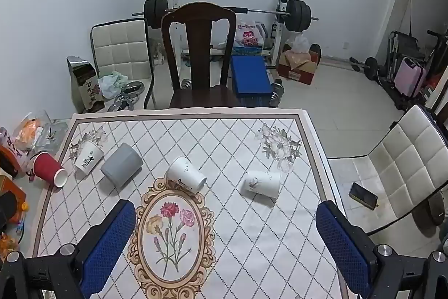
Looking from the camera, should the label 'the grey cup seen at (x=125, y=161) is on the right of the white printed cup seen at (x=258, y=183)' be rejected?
yes
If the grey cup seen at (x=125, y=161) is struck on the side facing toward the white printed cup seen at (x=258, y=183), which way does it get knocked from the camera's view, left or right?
left
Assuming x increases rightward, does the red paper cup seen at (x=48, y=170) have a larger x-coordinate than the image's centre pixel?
no
